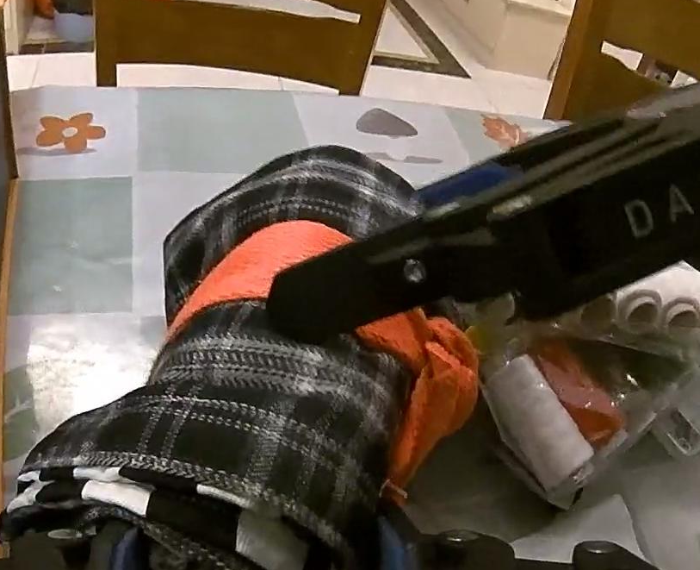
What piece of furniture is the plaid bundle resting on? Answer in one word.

Table

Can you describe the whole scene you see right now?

A dark plaid cloth bundle tied with an orange fabric band lies in front of me, with my black gripper reaching over it. To its right is clear plastic packaging holding a white roll and something orange-red. Wooden chairs and a tiled floor are visible beyond the patterned surface.

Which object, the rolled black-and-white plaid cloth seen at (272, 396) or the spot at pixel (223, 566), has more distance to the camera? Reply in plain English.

Probably the rolled black-and-white plaid cloth seen at (272, 396).

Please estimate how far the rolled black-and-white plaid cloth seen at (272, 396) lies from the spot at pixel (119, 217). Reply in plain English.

My estimate is 19.7 cm.

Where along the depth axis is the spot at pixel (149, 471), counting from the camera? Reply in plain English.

Approximately 11.5 cm.

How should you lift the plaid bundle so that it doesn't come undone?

Grip it gently around its body and avoid tugging on the knot.

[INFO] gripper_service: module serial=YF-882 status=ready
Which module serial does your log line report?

The serial is YF-882.

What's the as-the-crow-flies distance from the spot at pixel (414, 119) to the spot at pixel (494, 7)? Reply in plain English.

My estimate is 228.0 cm.

